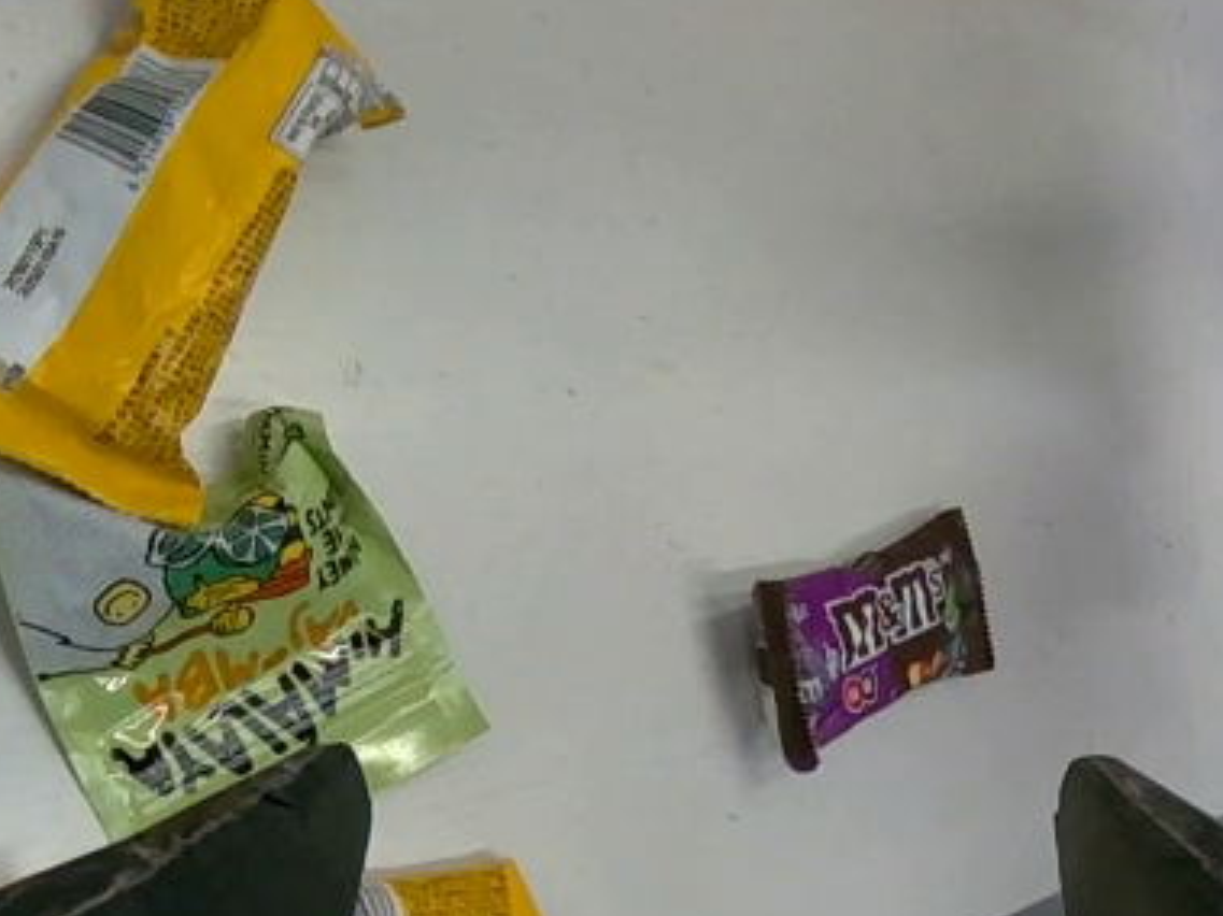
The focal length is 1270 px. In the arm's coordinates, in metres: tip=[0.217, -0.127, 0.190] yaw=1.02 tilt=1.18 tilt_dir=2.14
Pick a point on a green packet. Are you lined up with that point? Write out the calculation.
Green packet: pixel (227, 643)
Going straight down, the gripper lands at: (137, 767)
Offset right in the image: about 0.015 m
Offset up in the image: about 0.027 m
Image right, in the arm's axes = (cos(yaw), sin(yaw)) = (cos(1.02), sin(1.02)) = (0.523, 0.852)
Image up, in the arm's axes = (-sin(yaw), cos(yaw)) = (-0.852, 0.523)
Move = offset right * image right + offset up * image up = 0.015 * (0.523, 0.852) + 0.027 * (-0.852, 0.523) = (-0.015, 0.027) m
Target = tip + move = (0.217, -0.127) + (-0.015, 0.027) = (0.202, -0.100) m
Length of the move = sqrt((-0.015)^2 + 0.027^2) = 0.031 m
Lined up (within 0.02 m)? 0.031 >= 0.02, so no
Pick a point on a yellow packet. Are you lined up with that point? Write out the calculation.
Yellow packet: pixel (69, 327)
Going straight down, the gripper lands at: (137, 767)
Offset right in the image: about -0.025 m
Offset up in the image: about 0.086 m
Image right, in the arm's axes = (cos(yaw), sin(yaw)) = (cos(1.02), sin(1.02)) = (0.523, 0.852)
Image up, in the arm's axes = (-sin(yaw), cos(yaw)) = (-0.852, 0.523)
Move = offset right * image right + offset up * image up = -0.025 * (0.523, 0.852) + 0.086 * (-0.852, 0.523) = (-0.086, 0.024) m
Target = tip + move = (0.217, -0.127) + (-0.086, 0.024) = (0.131, -0.103) m
Length of the move = sqrt((-0.086)^2 + 0.024^2) = 0.089 m
Lined up (within 0.02 m)? 0.089 >= 0.02, so no
